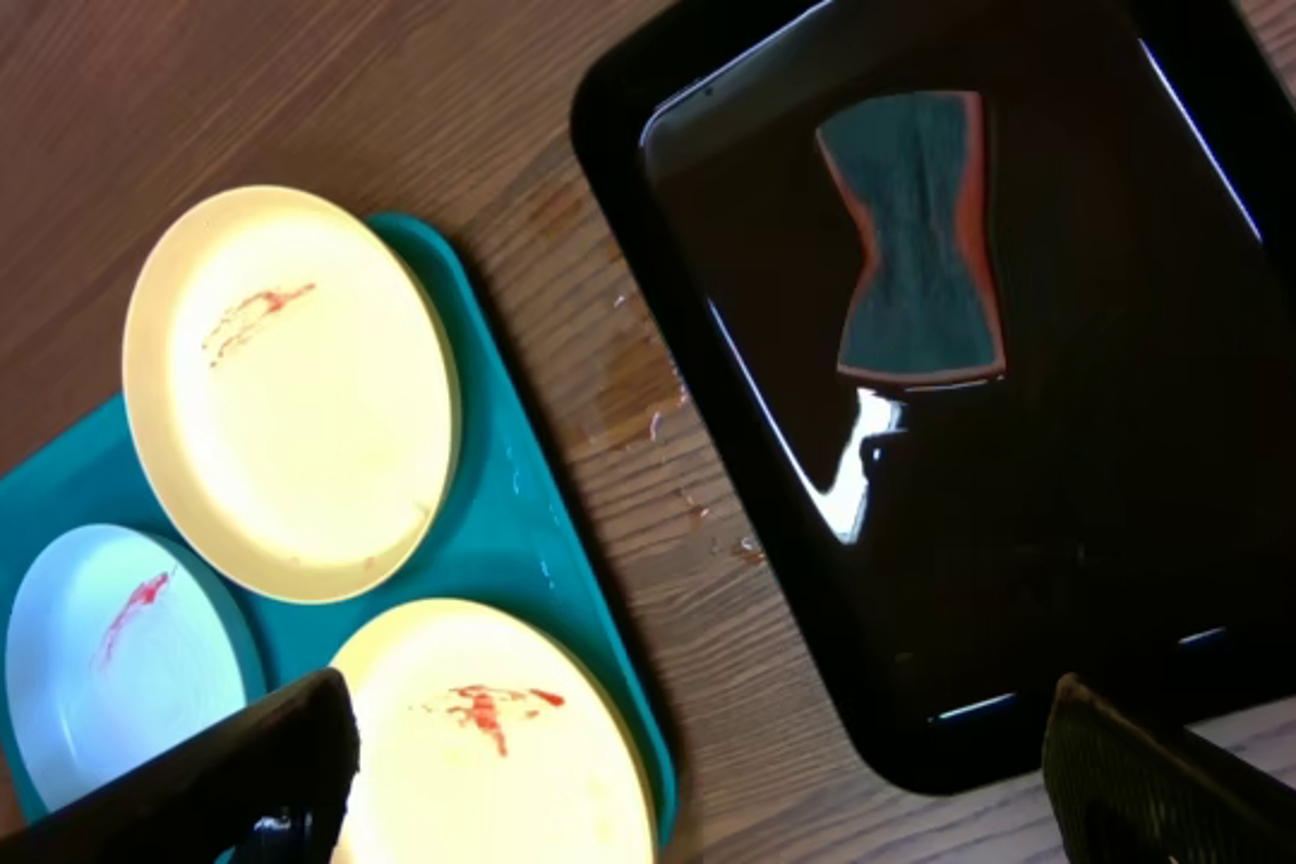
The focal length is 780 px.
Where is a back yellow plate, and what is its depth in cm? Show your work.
Position in the image: (289, 382)
Edges: (197, 208), (382, 579)
Apparent size = sqrt((382 - 197)^2 + (579 - 208)^2) = 415 px
Physical size ≈ 18.3 cm
Distance from the camera = focal length * physical size / apparent size = 780 * 18.3 / 415 = 34.4 cm
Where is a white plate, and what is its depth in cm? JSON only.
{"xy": [130, 649], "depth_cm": 42.4}
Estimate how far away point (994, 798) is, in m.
0.27
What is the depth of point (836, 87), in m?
0.28
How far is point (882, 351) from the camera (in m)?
0.25
